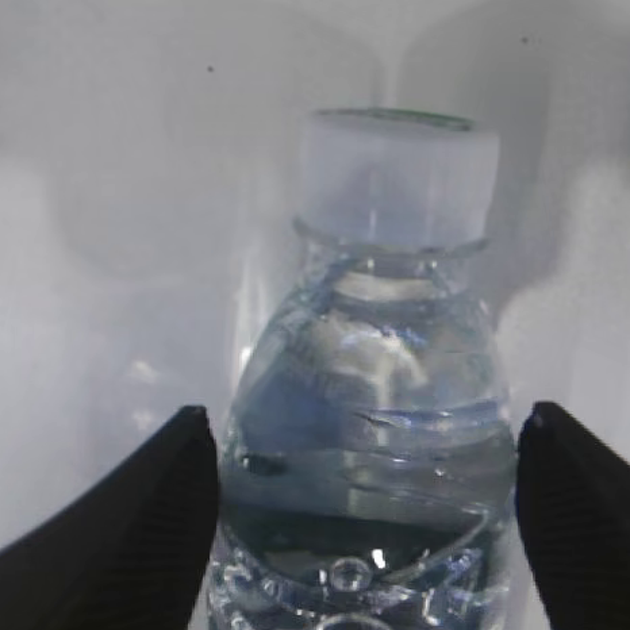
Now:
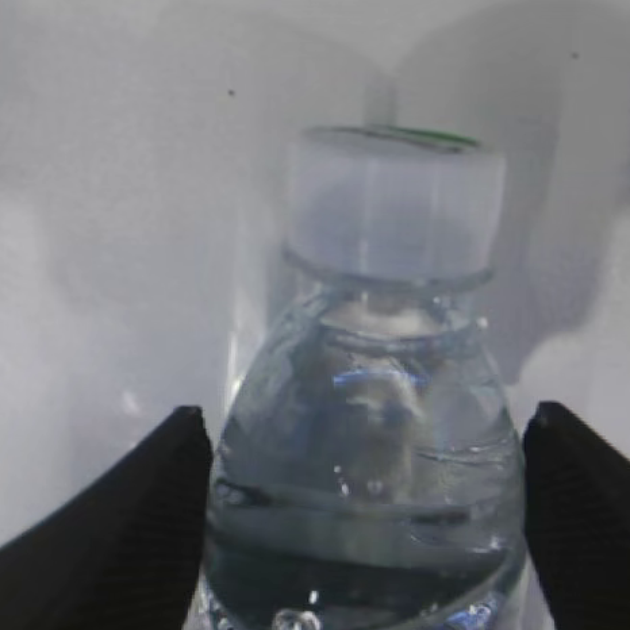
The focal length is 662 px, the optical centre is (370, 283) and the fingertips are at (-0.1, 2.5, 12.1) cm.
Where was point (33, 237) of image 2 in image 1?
[34, 210]
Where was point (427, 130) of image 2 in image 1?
[425, 112]
